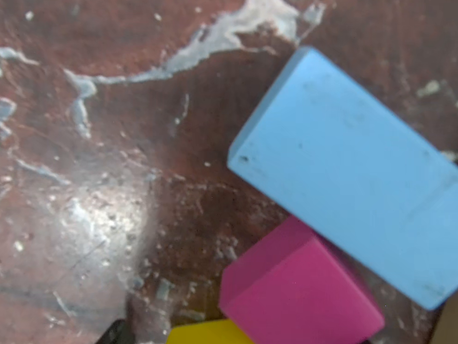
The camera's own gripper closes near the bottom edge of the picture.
Which way should the end effector shift to line up with the light-blue block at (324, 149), left or right?
Right
How far sideways must you move the gripper to be aligned with the pink cube in centimeters?
1.5 cm to the right
Say the depth of the light-blue block. (Unit: centimeters)
About 6.5 cm
